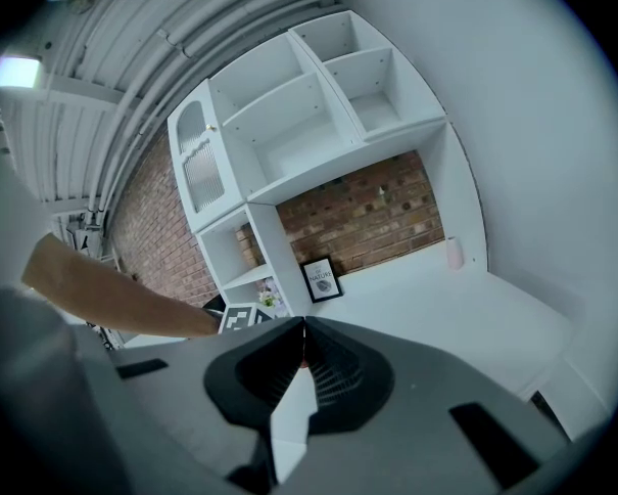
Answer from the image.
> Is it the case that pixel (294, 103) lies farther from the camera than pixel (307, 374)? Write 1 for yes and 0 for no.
1
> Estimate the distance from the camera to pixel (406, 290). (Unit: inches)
20.4in.
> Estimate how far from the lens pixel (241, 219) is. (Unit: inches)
24.2in.
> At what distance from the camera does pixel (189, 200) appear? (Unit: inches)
20.3in.
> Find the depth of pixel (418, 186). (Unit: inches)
23.9in.
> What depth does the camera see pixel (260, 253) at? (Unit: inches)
33.6in.
